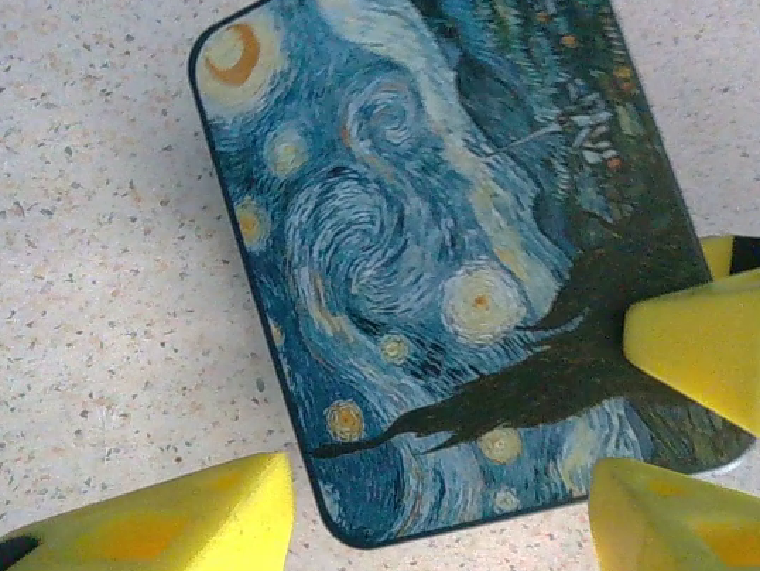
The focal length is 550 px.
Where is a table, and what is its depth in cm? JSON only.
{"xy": [93, 298], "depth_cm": 21.2}
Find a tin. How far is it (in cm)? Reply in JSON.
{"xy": [404, 228], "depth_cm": 16.1}
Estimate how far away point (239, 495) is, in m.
0.074
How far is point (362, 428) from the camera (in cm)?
16.4
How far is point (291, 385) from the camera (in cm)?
17.0
